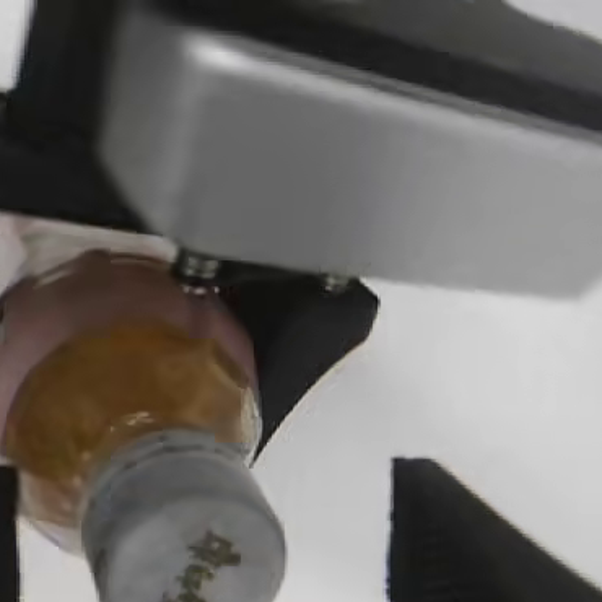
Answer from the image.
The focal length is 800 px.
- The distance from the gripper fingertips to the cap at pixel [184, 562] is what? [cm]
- About 0.6 cm.
